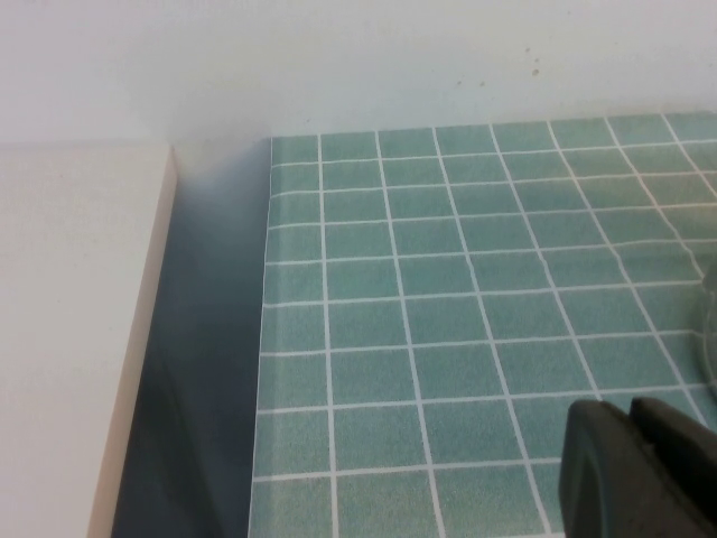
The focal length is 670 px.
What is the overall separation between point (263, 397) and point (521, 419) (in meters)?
0.147

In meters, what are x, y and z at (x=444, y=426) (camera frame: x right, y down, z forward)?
(0.050, 0.082, 0.375)

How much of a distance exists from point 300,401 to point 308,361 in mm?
31

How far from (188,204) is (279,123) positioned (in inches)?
4.97

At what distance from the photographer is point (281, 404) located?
1.280 feet

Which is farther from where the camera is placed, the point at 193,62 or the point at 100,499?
the point at 193,62

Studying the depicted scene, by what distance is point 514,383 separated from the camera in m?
0.396

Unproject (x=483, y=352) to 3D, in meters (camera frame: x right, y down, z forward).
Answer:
(0.079, 0.046, 0.416)

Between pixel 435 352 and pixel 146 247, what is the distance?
0.235 metres

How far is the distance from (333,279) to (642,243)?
223 mm

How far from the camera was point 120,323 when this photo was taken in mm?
446

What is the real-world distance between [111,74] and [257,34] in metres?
0.127

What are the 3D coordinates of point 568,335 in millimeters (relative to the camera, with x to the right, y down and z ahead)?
(134, 36, 424)

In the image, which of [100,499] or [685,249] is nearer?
[100,499]

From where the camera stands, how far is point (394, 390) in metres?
0.395

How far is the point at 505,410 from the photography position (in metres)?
0.382

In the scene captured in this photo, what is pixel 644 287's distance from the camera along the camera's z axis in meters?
0.454

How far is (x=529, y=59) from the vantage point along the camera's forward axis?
22.74 inches

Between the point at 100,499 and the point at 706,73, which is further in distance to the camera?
the point at 706,73

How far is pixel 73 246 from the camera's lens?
51.1 centimetres

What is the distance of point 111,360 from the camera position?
1.387 feet
